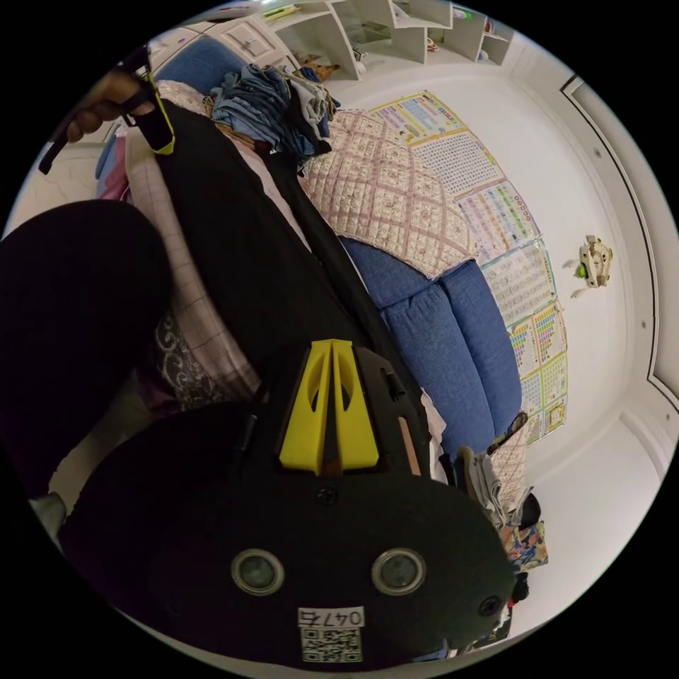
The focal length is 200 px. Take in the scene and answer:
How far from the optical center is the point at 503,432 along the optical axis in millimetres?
1267

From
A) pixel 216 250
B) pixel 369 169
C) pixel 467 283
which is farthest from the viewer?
pixel 467 283

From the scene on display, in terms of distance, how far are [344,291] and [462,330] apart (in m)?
0.96

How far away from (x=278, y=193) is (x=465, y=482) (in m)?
1.69

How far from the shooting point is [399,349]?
1.16 meters

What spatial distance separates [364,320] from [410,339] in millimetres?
561

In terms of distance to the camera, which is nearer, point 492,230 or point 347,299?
point 347,299

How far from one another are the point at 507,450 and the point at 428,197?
78.53 inches

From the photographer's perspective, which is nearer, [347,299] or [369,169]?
[347,299]

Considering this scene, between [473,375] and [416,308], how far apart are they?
0.63m

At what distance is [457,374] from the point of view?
45.53 inches

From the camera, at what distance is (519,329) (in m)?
1.48

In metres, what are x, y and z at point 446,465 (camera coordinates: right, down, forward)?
(0.635, 0.711, 0.986)

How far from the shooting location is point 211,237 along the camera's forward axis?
0.845 ft

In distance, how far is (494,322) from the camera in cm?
115.9

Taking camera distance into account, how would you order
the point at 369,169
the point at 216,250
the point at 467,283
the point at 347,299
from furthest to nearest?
the point at 467,283 > the point at 369,169 > the point at 347,299 > the point at 216,250

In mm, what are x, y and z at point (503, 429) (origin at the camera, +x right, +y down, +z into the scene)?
(1352, 681, 1257)

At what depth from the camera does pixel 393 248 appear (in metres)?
1.02

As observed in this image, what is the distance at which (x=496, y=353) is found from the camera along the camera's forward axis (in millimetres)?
1164

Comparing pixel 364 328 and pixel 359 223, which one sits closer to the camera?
pixel 364 328

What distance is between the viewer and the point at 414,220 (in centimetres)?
98.9

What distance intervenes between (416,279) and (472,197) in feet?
4.11

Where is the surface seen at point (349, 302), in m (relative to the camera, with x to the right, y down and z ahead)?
(0.023, -0.157, 0.665)
